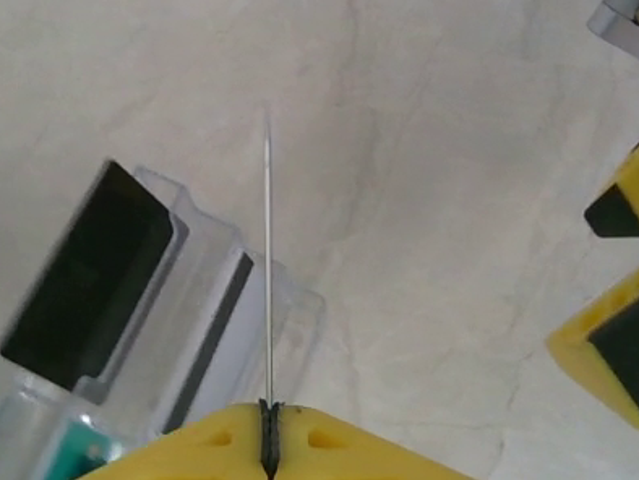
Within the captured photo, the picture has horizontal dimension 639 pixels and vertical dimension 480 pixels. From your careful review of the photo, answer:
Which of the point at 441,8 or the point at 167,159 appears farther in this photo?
the point at 441,8

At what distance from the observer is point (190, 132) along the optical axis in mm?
385

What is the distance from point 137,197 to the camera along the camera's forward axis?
25.3 centimetres

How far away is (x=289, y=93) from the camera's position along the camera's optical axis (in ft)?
1.32

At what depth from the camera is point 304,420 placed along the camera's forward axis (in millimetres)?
85

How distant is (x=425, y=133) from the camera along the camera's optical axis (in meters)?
0.41

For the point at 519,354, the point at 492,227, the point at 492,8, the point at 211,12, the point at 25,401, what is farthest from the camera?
the point at 492,8

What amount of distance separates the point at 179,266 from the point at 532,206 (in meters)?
0.23

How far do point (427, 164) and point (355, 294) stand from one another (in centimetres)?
9.7

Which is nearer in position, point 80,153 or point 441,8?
point 80,153

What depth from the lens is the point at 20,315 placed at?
0.739ft

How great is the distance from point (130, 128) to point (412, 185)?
176 mm

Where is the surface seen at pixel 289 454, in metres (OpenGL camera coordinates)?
(-0.004, -0.025, -0.075)

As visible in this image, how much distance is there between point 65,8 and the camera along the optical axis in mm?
407

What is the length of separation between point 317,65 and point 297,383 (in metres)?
0.20

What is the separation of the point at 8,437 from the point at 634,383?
10.89 inches

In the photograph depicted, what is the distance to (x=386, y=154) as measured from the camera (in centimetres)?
39.6

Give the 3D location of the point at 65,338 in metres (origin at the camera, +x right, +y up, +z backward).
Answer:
(-0.095, -0.037, -0.234)

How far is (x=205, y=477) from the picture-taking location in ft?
0.23

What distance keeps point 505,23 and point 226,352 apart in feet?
1.01

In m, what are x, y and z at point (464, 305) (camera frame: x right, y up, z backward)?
(0.080, -0.036, -0.367)

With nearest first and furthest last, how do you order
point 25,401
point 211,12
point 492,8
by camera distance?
point 25,401
point 211,12
point 492,8

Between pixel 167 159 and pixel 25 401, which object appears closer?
pixel 25 401
